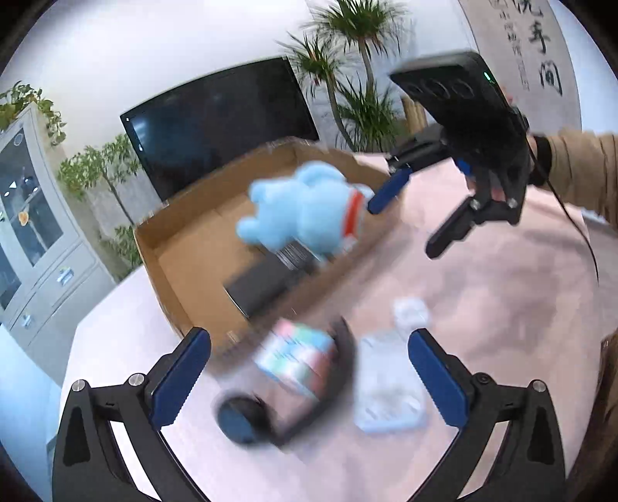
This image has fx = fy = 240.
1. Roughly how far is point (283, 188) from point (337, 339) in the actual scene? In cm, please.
They're about 23.7 cm apart.
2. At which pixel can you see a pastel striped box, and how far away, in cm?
(297, 357), 19.5 cm
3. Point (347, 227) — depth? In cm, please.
Approximately 32.3 cm.
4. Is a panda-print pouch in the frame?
no
